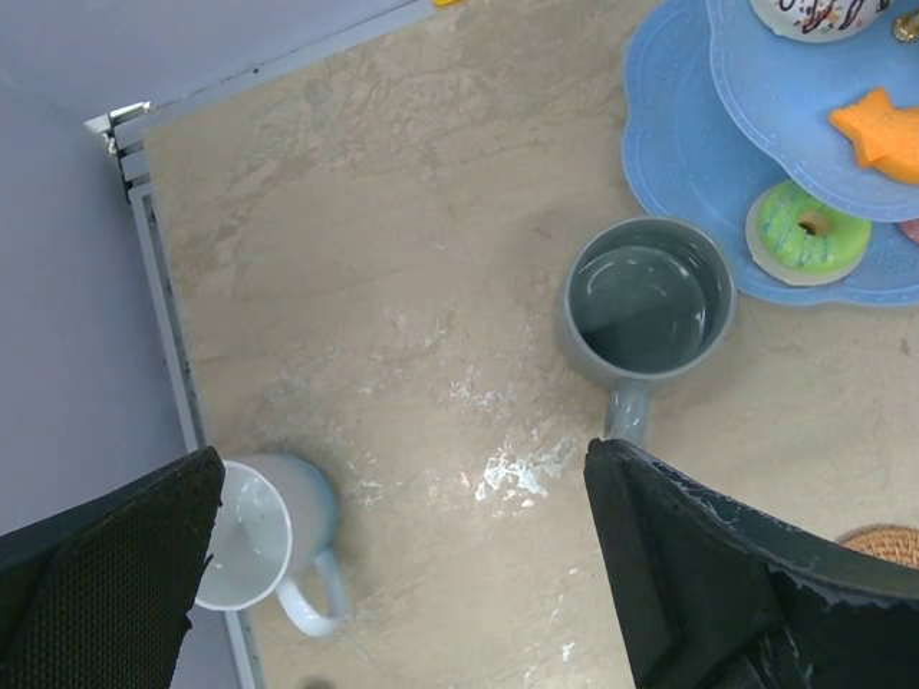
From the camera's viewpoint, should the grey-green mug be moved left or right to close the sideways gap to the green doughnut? Right
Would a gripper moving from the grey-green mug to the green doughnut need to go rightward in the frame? Yes
